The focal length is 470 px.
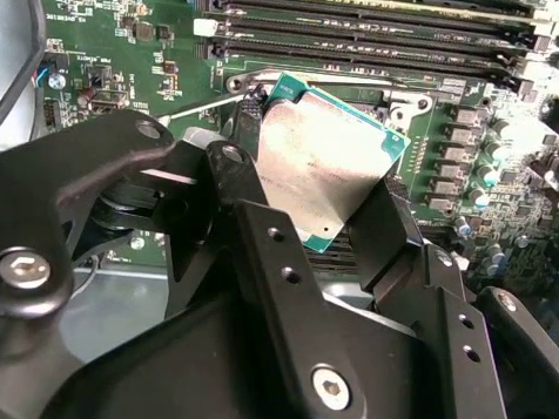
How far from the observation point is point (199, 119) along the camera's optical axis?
0.772 ft

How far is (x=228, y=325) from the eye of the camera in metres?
0.074

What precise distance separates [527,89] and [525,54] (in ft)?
0.058

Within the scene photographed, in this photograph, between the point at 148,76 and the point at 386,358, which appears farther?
the point at 148,76

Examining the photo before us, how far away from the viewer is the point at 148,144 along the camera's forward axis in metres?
0.103

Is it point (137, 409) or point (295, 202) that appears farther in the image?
point (295, 202)

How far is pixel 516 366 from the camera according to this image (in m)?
0.099

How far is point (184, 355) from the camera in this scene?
0.216 ft

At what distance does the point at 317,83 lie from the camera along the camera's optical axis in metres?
0.224

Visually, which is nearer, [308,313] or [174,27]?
[308,313]

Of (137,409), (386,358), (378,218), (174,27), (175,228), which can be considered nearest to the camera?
(137,409)

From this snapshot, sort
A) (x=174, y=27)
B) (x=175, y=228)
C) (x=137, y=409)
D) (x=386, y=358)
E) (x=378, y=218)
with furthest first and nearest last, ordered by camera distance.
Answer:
1. (x=174, y=27)
2. (x=378, y=218)
3. (x=175, y=228)
4. (x=386, y=358)
5. (x=137, y=409)

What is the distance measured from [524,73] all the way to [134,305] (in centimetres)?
23.0

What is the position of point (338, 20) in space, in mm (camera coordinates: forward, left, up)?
(207, -27, 86)

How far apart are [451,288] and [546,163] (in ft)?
0.595

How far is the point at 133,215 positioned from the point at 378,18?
154 mm

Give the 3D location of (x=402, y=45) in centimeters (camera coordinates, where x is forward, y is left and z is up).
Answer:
(21.4, -5.8, 7.7)

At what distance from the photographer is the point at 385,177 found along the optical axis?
0.151 meters

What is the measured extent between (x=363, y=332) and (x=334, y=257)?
0.198 m

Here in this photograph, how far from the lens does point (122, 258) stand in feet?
0.931

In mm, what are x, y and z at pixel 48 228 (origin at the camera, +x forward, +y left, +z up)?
(71, 35, -3)

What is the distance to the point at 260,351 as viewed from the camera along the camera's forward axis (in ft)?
0.229

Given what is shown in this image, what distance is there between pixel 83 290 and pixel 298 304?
0.225m
